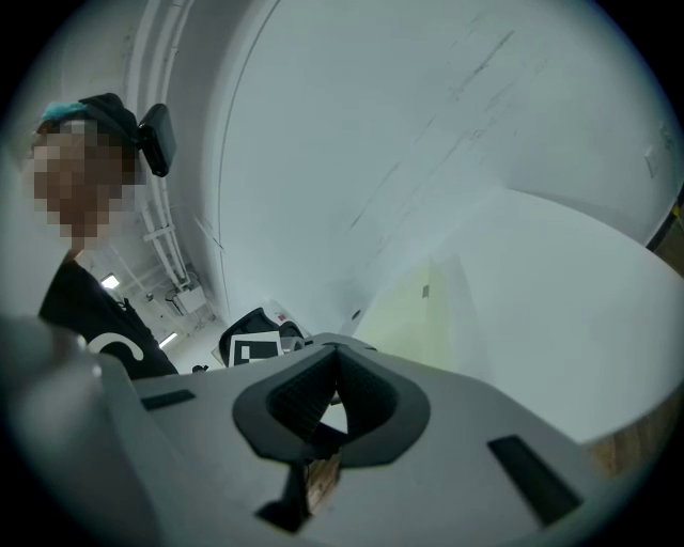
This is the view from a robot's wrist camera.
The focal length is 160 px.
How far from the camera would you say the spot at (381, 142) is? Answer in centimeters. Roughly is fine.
48 cm or so.
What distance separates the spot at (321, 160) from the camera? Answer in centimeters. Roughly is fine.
It's about 61 cm away.
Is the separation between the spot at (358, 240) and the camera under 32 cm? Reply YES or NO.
NO.
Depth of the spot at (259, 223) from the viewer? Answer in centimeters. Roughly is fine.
The spot at (259, 223) sits about 102 cm away.
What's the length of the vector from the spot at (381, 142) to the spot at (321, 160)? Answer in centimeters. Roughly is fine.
Somewhere around 26 cm.
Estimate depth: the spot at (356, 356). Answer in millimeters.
That's 92 mm.
